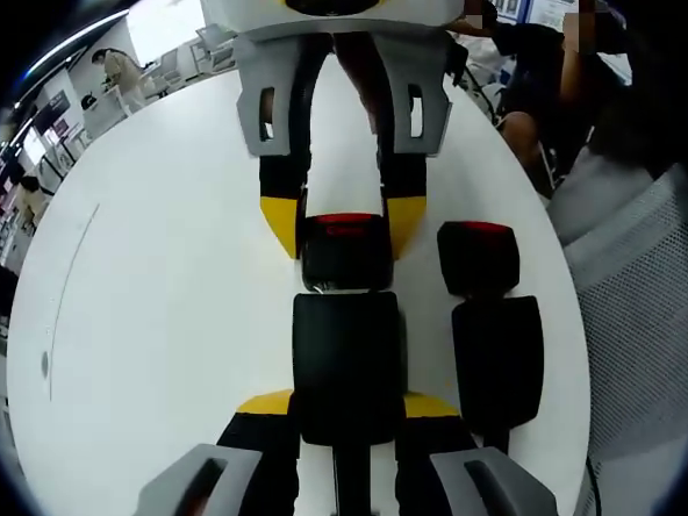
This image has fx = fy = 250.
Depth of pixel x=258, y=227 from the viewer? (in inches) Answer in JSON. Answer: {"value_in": 7.0}
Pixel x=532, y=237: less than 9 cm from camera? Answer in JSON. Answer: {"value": false}
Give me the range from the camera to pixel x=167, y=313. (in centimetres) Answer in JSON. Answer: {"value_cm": 14.6}
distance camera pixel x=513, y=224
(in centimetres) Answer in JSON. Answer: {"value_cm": 17.8}
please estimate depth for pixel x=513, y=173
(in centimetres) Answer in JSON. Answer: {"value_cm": 21.1}
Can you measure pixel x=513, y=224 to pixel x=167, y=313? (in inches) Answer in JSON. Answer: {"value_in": 11.4}
